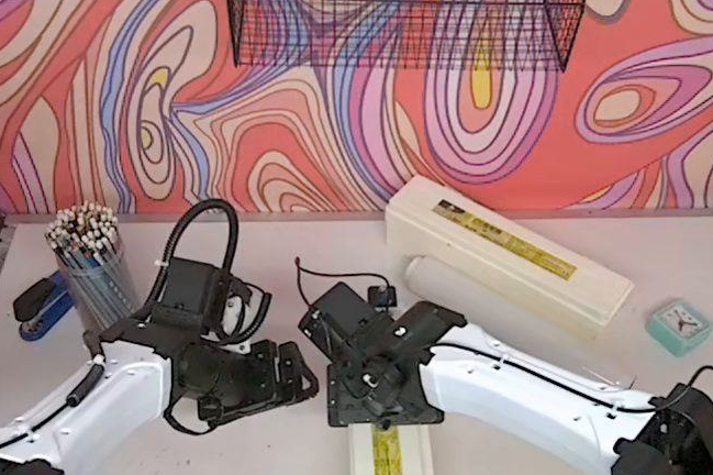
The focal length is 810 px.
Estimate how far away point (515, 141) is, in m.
1.177
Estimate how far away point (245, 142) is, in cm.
116.2
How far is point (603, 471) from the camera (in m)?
0.538
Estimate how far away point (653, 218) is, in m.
1.263
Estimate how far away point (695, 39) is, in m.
1.041
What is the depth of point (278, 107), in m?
1.119
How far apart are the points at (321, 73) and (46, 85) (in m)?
0.370
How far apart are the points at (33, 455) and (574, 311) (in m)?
0.716
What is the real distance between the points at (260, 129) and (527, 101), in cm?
37.7
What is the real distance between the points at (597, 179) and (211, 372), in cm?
73.0
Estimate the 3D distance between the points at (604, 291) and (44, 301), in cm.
73.8
